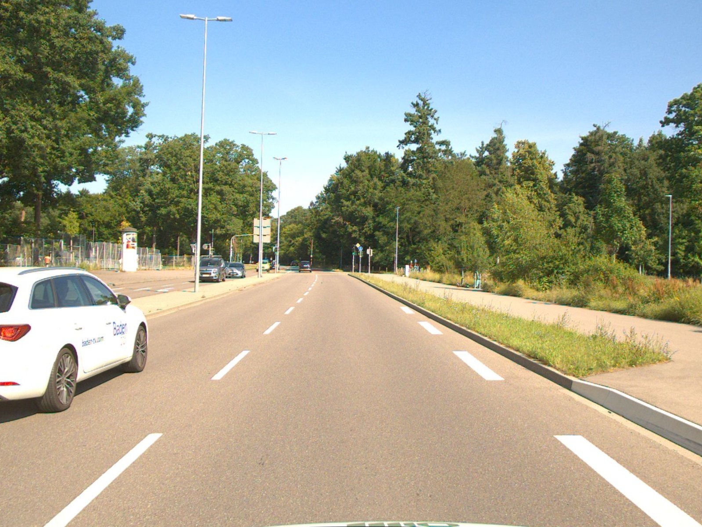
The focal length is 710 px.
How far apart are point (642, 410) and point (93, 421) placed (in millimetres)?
5409

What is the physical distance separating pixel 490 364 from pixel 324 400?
3760 mm

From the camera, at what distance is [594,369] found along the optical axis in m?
9.24

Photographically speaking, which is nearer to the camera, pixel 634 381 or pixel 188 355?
pixel 634 381

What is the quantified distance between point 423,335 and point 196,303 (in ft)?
45.0

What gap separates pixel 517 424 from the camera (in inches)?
264

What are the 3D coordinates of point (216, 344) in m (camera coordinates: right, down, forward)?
(-2.55, 1.45, 13.47)

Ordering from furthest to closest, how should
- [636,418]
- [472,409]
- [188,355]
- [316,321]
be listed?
[316,321] > [188,355] > [472,409] > [636,418]

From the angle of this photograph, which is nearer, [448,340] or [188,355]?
[188,355]

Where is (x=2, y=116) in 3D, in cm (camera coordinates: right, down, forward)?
(-1507, -608, 3096)

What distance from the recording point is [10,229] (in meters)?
53.0

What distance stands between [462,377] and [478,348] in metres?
3.15

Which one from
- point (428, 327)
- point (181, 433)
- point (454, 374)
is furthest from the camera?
point (428, 327)

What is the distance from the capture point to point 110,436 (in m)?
6.33

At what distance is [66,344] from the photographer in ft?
24.1

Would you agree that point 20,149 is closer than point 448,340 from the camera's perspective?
No

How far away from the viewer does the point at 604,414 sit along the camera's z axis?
23.6ft

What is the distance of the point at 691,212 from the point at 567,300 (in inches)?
230

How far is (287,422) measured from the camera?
273 inches

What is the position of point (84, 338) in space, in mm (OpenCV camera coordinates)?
(-2922, 787, 7820)

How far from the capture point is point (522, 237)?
127 ft

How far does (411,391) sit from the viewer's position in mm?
8510

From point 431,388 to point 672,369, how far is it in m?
3.52
